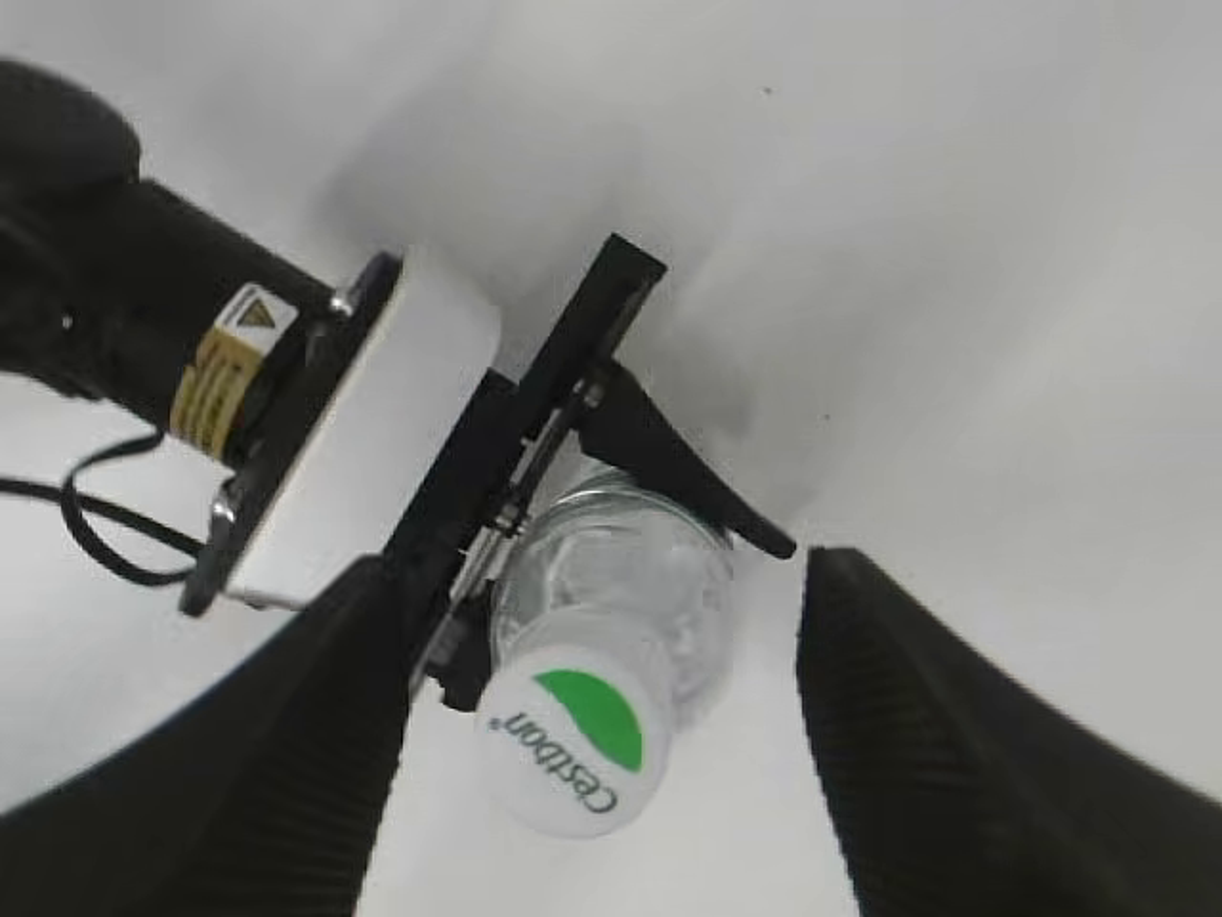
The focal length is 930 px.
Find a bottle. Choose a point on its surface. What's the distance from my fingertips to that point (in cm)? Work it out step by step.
Where the fingertips would meet: pixel (606, 619), depth: about 12.1 cm
Bottle: pixel (613, 591), depth: about 19.8 cm
Ahead = object depth - fingertip depth = 19.8 - 12.1 = 7.7 cm
Right of the fingertips: about 0.1 cm
Down from the fingertips: about 1.0 cm
Straight-line distance = sqrt(ahead^2 + right^2 + down^2) = sqrt(7.7^2 + 0.1^2 + 1.0^2) = 7.8 cm
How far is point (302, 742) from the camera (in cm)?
8.3
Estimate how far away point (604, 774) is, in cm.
14.4
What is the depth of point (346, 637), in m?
0.095
